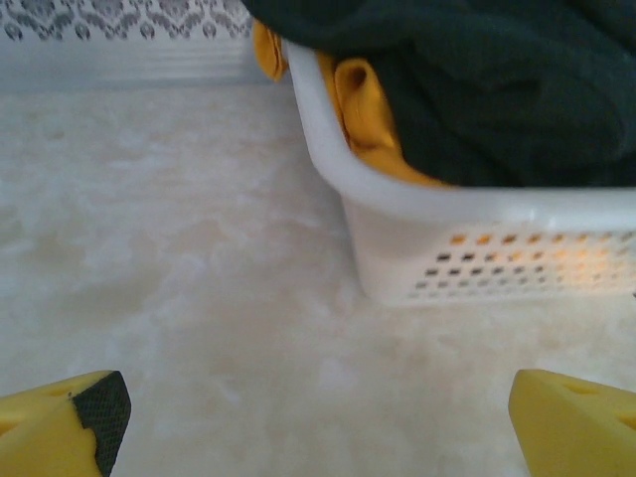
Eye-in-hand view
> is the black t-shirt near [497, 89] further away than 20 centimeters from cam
Nope.
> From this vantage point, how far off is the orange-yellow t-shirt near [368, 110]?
Approximately 18.0 centimeters.
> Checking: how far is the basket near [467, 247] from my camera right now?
Approximately 15.3 centimeters.
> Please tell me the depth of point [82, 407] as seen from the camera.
Approximately 7.7 centimeters.
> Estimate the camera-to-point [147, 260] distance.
Approximately 23.0 centimeters.
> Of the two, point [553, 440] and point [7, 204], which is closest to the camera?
Point [553, 440].
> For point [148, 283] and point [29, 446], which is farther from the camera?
Point [148, 283].
